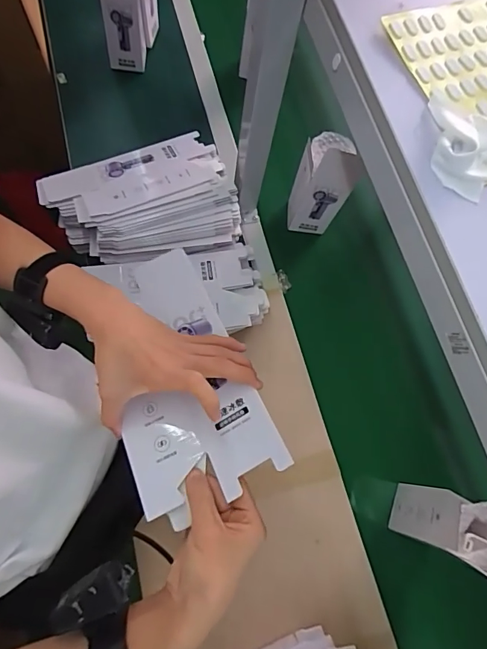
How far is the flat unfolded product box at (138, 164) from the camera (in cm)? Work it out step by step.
Opposite edges: (37, 191), (215, 149)
Real span: about 32.2 cm
Apparent span = sqrt((215 - 37)^2 + (191 - 149)^2) = 183 px
Focal length: about 430 px
Depth = focal length * real span / apparent span = 430 * 32.2 / 183 = 75.7 cm
